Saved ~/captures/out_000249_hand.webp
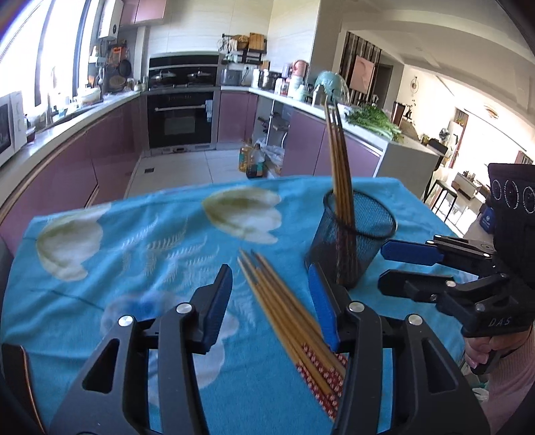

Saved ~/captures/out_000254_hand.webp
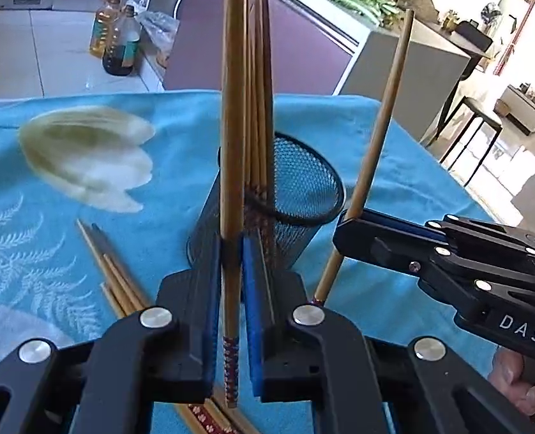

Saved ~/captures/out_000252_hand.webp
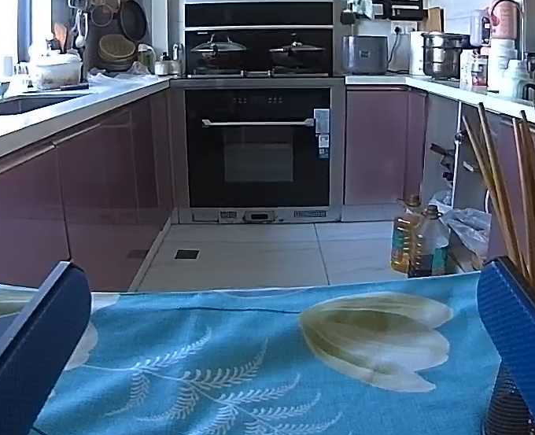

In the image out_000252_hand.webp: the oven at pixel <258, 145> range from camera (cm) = 255.0
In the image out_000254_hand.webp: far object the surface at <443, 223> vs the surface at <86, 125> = surface at <86, 125>
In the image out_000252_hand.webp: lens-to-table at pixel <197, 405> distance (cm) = 31.9
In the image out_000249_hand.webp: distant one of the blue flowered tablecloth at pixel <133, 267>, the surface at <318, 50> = surface at <318, 50>
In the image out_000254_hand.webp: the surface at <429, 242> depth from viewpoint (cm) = 16.9
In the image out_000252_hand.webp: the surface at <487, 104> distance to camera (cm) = 144.1
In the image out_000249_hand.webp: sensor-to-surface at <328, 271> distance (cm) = 22.9
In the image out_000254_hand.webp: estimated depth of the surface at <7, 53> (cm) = 149.7
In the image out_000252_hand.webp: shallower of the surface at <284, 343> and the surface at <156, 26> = surface at <284, 343>
